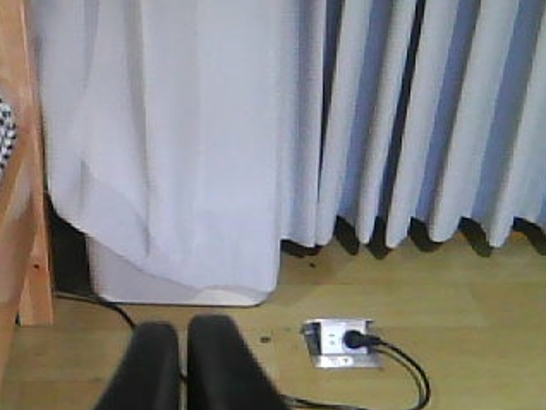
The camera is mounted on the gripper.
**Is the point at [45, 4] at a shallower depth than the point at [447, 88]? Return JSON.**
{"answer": true}

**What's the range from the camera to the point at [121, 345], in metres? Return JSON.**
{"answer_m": 1.49}

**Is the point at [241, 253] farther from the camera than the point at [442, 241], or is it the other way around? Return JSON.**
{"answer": "point at [442, 241]"}

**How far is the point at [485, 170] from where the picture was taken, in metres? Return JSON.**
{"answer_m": 1.74}

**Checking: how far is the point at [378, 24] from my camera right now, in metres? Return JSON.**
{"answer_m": 1.54}

